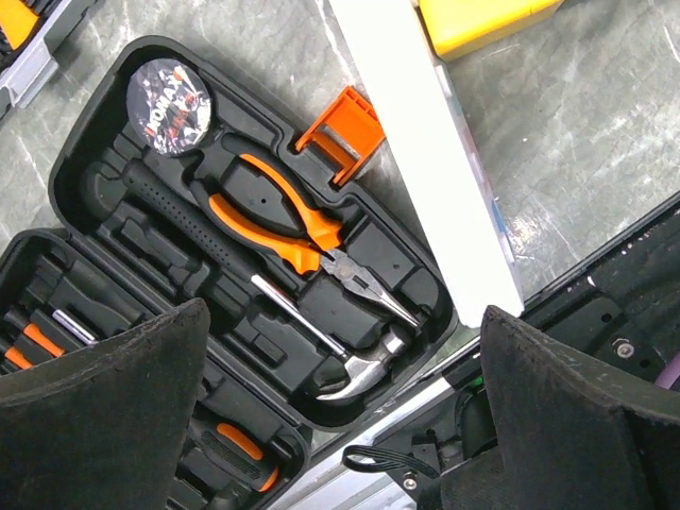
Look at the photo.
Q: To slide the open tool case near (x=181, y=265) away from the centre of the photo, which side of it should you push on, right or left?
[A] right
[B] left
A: A
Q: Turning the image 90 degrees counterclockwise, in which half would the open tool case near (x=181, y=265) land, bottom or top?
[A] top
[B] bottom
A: B
